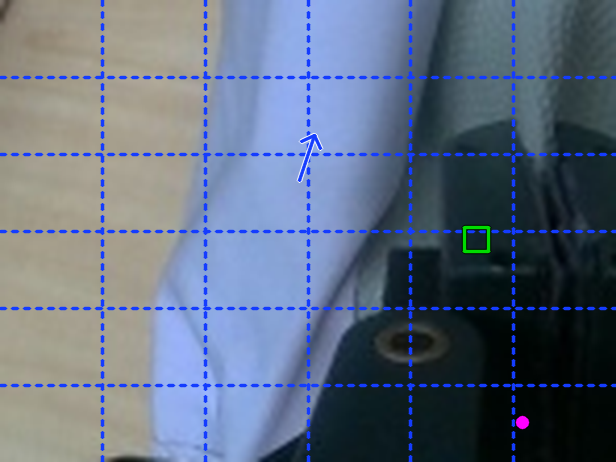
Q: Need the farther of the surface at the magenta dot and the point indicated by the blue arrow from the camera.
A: The point indicated by the blue arrow is the more distant one.
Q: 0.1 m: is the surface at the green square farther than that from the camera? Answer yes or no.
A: no
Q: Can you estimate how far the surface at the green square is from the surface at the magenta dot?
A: Around 0.017 m, point to point.
